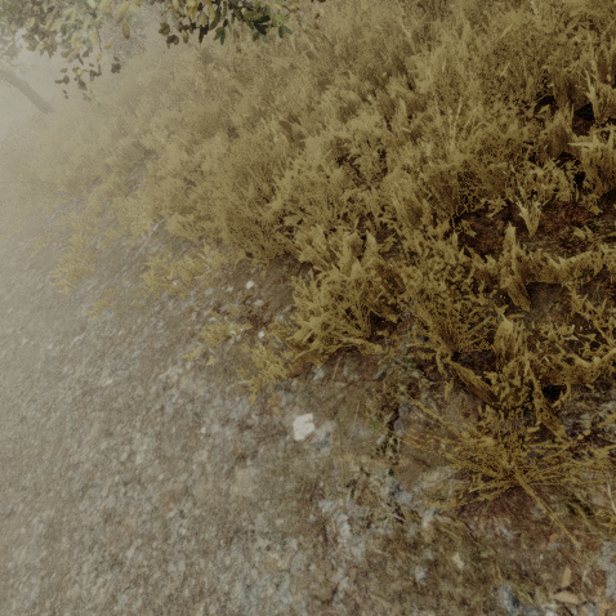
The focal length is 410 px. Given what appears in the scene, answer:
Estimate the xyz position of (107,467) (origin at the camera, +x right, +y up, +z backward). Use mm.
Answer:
(-1457, -1155, -2996)

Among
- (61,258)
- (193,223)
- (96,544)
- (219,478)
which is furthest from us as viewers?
(61,258)

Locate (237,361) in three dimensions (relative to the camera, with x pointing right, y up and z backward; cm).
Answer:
(-50, -38, -296)

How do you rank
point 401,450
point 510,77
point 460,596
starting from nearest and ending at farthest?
point 460,596 → point 401,450 → point 510,77

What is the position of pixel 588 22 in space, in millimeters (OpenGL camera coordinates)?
(1772, 1806, -2607)

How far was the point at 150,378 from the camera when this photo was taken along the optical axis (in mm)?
3359

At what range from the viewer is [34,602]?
261 cm

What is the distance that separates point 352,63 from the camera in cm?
416

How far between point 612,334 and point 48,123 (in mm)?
15443

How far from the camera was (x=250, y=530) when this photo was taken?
85.1 inches

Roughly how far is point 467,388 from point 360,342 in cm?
58

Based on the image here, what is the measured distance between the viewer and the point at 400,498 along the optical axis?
1.89 meters

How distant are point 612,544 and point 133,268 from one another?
4.67 meters

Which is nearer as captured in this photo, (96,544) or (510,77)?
(96,544)

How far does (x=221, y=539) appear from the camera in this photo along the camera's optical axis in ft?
7.27

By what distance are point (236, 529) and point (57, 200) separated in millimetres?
8304

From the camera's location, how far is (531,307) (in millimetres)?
2100

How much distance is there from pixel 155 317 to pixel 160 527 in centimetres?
194

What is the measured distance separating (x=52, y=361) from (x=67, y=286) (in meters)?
1.28

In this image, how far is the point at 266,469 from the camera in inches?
91.5

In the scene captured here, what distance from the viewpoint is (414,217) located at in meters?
2.73

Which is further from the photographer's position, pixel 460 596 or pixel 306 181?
pixel 306 181
